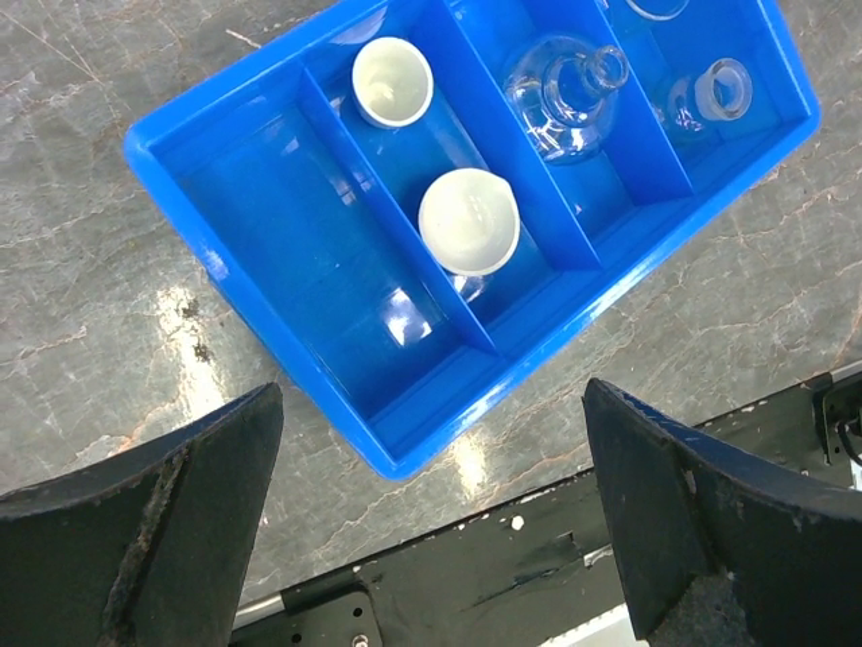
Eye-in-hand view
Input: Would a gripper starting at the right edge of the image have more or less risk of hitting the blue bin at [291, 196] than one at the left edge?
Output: less
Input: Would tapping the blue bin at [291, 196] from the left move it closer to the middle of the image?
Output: yes
